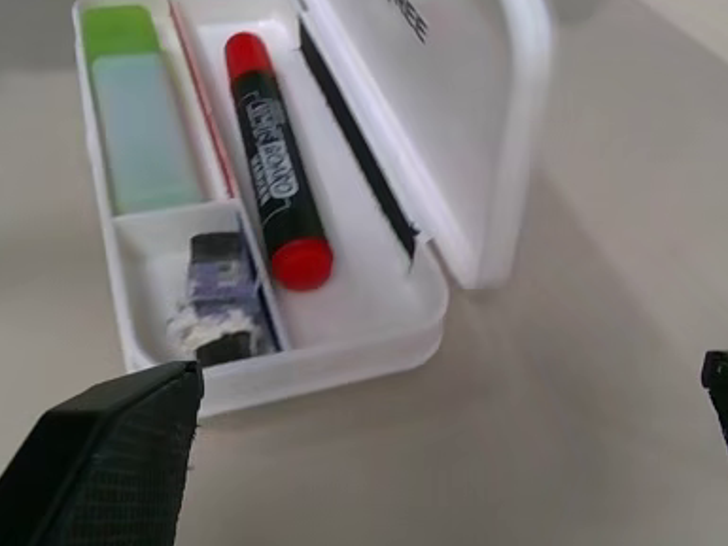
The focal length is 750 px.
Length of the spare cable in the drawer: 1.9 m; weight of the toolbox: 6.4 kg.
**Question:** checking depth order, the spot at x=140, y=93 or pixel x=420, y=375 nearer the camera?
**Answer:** pixel x=420, y=375

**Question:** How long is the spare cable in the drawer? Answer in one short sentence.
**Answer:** The spare cable in the drawer is 1.9 m long.

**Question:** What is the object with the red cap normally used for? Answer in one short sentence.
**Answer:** It is normally used for writing on a whiteboard.

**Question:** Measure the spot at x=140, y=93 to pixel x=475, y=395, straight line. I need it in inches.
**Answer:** roughly 6.2 in

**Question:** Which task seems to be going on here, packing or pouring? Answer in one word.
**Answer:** Packing

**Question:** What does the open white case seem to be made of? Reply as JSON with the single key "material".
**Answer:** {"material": "plastic"}

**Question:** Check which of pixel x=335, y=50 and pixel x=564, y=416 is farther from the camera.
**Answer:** pixel x=335, y=50

